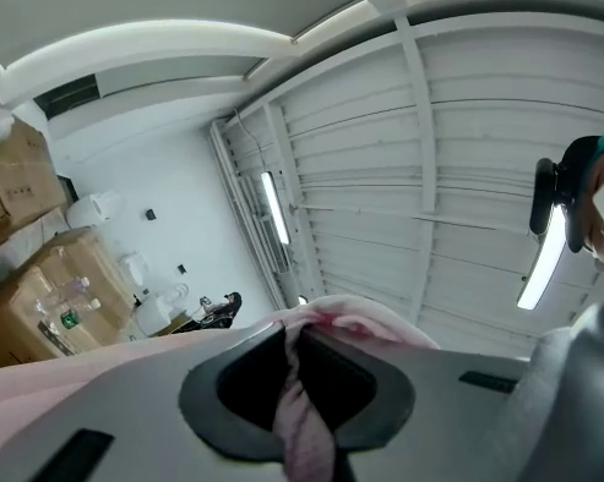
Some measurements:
<question>depth from camera for the spot at pixel (162, 126)
Tell me briefly.</question>
<answer>Roughly 5.6 ft.</answer>
<question>How far away does the spot at pixel (282, 264) sit from the point where this was shot? Tell me briefly.</question>
<answer>The depth is 12.2 ft.</answer>
<question>How far into the scene is the spot at pixel (173, 235), counting from the camera? Tell me briefly.</question>
<answer>Close to 8.8 ft.</answer>
<question>which of the spot at pixel (444, 313) and the spot at pixel (145, 208) does the camera see from farther away
Tell me briefly.</question>
<answer>The farther one is the spot at pixel (145, 208).</answer>
<question>What's the depth of the spot at pixel (429, 115) in this frame? Tell me briefly.</question>
<answer>Roughly 3.4 ft.</answer>
<question>quick q: the spot at pixel (402, 122) under 2.5 ft from the cam?</question>
<answer>no</answer>
<question>So how far is the spot at pixel (173, 235) from the spot at pixel (162, 126)? Tell me briefly.</question>
<answer>Best guess: 5.6 ft.</answer>
